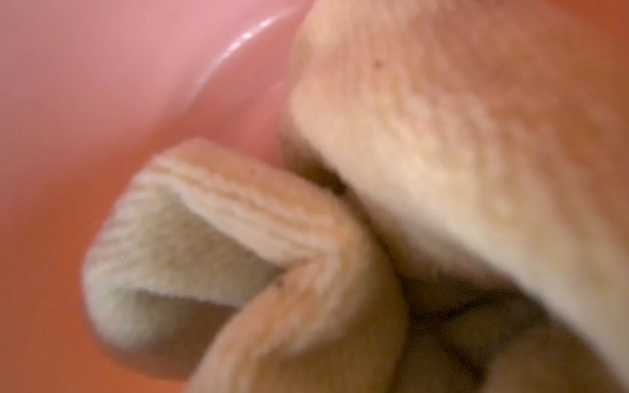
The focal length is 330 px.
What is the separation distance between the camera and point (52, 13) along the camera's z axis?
89 mm

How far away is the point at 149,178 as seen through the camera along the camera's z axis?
0.265ft

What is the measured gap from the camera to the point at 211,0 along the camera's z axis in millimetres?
81

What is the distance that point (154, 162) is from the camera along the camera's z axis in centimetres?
8.0

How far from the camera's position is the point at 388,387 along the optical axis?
7.1 cm

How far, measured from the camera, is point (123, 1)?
0.277 ft

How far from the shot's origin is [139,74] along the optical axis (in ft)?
0.302

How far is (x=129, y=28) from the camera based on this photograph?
0.286 feet

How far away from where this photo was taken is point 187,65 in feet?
0.296
